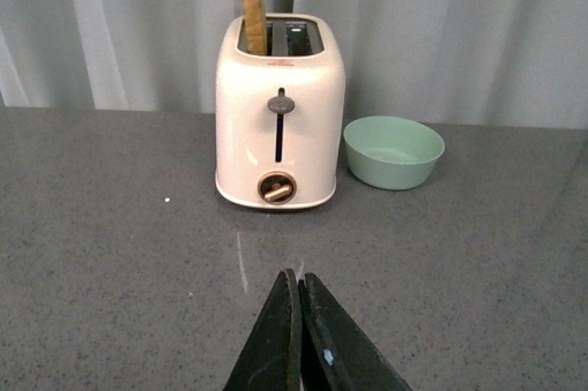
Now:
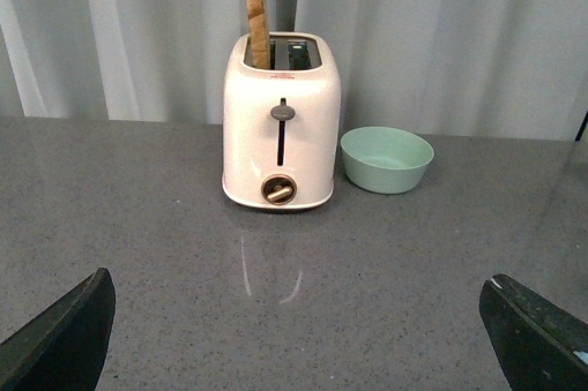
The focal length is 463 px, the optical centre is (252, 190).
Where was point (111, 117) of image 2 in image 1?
[97, 105]
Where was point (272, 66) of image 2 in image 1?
[268, 51]
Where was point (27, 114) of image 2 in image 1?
[6, 104]
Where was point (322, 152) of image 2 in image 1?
[325, 147]
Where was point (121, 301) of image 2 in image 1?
[103, 316]
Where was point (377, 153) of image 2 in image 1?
[382, 145]
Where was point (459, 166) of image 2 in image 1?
[469, 158]
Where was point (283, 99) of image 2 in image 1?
[281, 90]
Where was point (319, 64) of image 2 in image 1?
[320, 49]
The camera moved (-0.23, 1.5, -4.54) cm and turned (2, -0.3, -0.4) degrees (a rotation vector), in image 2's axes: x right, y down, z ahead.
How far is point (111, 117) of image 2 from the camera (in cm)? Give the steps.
In image 1: (97, 105)
Lens distortion: small
Corrected for the turn = (97, 105) rotated by (-2, 0.3, 0.4) degrees = (101, 121)
Shift in x = 101 - 111 = -10 px
Pixels from centre = 101 - 252 = -151 px
Depth = (focal length · move right - pixels from centre · move ahead) / shift = (463 · (-0.23) - (-151) · (-4.54)) / (-10) = (-106.49 - 685.54) / (-10) = -792.03 / (-10) = 79.2 cm
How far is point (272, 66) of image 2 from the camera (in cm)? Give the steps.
In image 1: (268, 51)
Lens distortion: small
Corrected for the turn = (268, 51) rotated by (-2, 0.3, 0.4) degrees = (271, 69)
Shift in y = 69 - 66 = 3 px, too small to triangulate
Depth by eye ≈ 54.1 cm
